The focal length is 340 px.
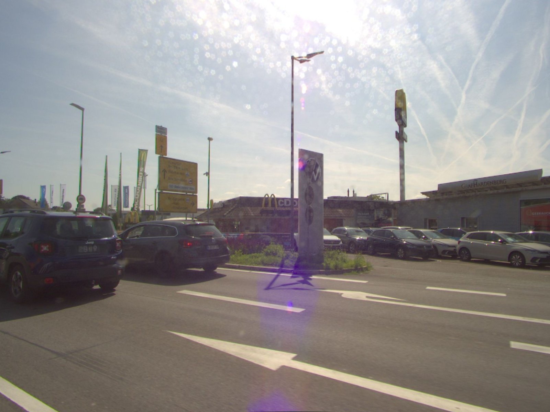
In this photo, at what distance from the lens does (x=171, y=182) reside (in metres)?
15.9

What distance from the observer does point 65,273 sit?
5953 millimetres

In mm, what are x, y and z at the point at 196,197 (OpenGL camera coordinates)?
(-3895, 419, -17028)

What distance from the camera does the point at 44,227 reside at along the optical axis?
609 cm

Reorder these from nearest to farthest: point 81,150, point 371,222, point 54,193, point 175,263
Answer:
1. point 175,263
2. point 81,150
3. point 371,222
4. point 54,193

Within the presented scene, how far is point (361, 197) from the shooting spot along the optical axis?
131 feet

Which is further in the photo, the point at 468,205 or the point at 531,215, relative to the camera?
the point at 468,205

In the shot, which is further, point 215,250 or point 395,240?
point 395,240

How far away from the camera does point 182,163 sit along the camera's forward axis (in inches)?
646

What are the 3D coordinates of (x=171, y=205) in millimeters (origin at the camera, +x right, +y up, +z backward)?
(-4769, 6, -15823)

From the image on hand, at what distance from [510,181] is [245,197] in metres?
20.2

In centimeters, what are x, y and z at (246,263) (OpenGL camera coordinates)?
(-90, -178, -1093)

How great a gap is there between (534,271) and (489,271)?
1.83m

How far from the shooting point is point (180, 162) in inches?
641

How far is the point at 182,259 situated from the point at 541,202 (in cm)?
2039

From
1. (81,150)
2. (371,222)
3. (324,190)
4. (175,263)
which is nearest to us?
(175,263)

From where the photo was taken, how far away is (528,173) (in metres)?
17.9

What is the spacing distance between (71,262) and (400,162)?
2993 cm

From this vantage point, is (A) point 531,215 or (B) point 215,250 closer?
(B) point 215,250

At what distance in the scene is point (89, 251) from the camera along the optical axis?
6334 mm

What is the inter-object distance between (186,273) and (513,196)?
18.4 m

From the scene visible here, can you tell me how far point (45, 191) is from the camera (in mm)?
58467

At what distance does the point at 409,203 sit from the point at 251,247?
16812 mm
